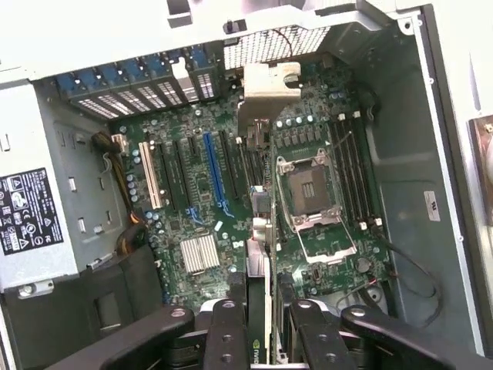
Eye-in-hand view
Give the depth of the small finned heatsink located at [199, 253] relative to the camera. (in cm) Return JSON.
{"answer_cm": 39}
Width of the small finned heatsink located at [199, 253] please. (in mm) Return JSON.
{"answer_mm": 42}
